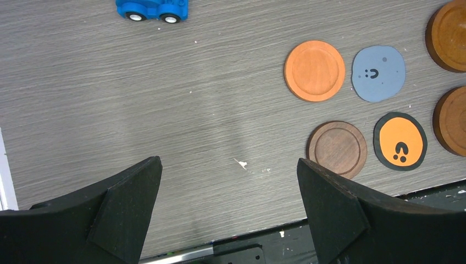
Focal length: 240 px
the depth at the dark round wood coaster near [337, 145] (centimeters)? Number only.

34.5

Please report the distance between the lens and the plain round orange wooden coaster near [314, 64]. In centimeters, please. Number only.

34.4

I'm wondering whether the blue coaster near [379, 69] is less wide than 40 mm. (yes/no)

No

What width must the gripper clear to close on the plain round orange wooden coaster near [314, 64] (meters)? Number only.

0.090

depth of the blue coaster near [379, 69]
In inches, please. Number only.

13.9

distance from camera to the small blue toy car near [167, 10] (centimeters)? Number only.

31.0

